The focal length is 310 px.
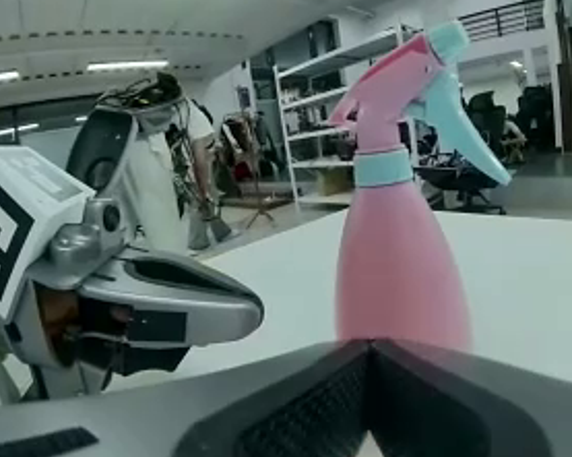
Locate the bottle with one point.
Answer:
[401, 249]

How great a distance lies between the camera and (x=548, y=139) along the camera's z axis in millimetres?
3189

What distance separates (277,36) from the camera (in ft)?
13.146

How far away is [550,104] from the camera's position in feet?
9.943

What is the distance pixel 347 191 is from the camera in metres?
3.903

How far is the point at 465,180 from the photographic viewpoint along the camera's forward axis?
6.868 ft

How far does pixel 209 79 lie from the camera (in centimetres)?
488.9
